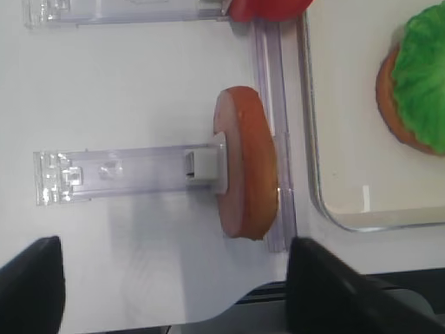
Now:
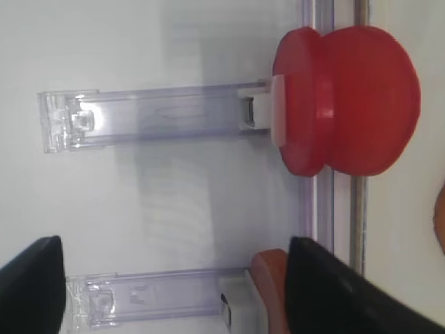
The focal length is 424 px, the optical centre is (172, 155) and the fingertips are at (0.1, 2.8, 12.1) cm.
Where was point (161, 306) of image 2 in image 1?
[131, 183]
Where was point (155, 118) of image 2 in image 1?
[125, 2]
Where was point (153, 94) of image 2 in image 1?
out of view
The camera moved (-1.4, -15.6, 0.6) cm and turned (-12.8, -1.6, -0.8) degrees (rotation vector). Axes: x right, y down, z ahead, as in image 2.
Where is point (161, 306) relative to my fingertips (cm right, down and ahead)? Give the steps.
Match in image 1: (131, 183)
Lens distortion: small
With the camera's turn undone = (131, 183) rotated by (12.8, 1.6, 0.8) degrees = (143, 87)
Shift in y = 87 - 306 = -219 px
Pixels from centre = 87 - 155 = -68 px
Depth = (focal length * move down - pixels from centre * move ahead) / shift = (424 * (-15.6) - (-68) * 0.6) / (-219) = (-6614.4 - (-40.8)) / (-219) = -6573.6 / (-219) = 30.0 cm
Right of the camera = (x - centre x) * depth / focal length = (161 - 172) * 30.0 / 424 = -0.8 cm
Down from the camera = (y - centre y) * depth / focal length = (306 - 155) * 30.0 / 424 = 10.7 cm
From the fingertips = (right, down, depth) - fingertips = (-0.8, 10.7, 30.0) - (0.1, 2.8, 12.1) = (-0.9, 7.9, 17.9) cm
Between the fingers? no
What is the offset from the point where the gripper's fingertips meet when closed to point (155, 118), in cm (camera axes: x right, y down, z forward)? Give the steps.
Match in image 1: (125, 2)
Lens distortion: small
With the camera's turn undone = (125, 2) rotated by (12.8, 1.6, 0.8) degrees = (135, -117)
Shift in y = -117 - 118 = -235 px
Pixels from centre = -117 - 155 = -272 px
Depth = (focal length * move down - pixels from centre * move ahead) / shift = (424 * (-15.6) - (-272) * 0.6) / (-235) = (-6614.4 - (-163.2)) / (-235) = -6451.2 / (-235) = 27.5 cm
Right of the camera = (x - centre x) * depth / focal length = (155 - 172) * 27.5 / 424 = -1.1 cm
Down from the camera = (y - centre y) * depth / focal length = (118 - 155) * 27.5 / 424 = -2.4 cm
From the fingertips = (right, down, depth) - fingertips = (-1.1, -2.4, 27.5) - (0.1, 2.8, 12.1) = (-1.2, -5.2, 15.4) cm
Between the fingers? no
